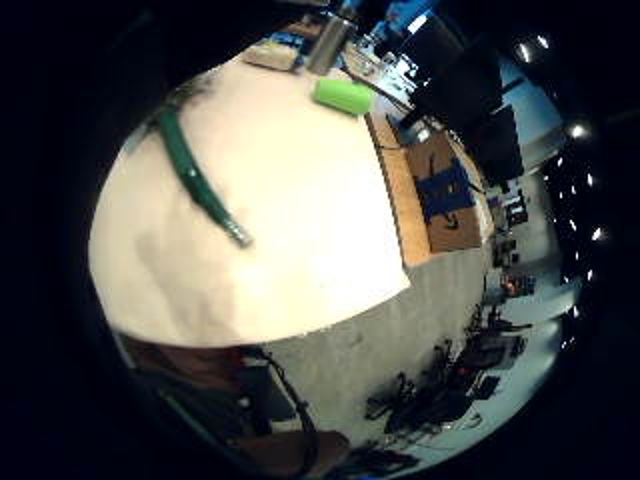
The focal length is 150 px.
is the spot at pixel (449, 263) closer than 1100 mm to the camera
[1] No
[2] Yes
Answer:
1
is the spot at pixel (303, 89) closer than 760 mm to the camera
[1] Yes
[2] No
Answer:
1
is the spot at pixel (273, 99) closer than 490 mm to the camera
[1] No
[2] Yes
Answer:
2
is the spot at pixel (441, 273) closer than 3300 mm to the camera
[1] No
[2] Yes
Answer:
2
